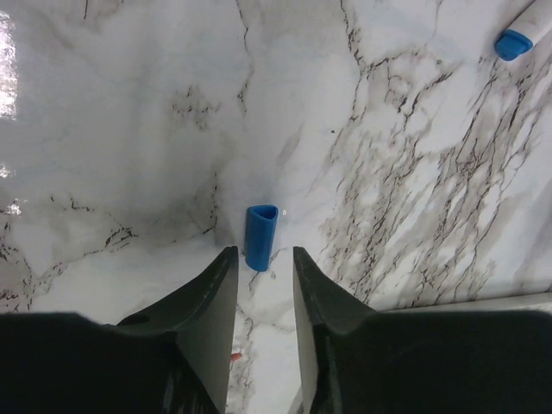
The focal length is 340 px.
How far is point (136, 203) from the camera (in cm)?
13.1
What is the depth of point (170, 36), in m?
0.105
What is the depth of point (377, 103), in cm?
14.3
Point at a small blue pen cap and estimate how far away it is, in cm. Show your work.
Location: (261, 216)
Edges: (246, 237), (272, 238)
Apparent span = sqrt((272 - 246)**2 + (238 - 237)**2) = 26 px
Actual span ~ 1.2 cm
Distance = focal length * actual span / apparent span = 340 * 1.2 / 26 = 15.7 cm
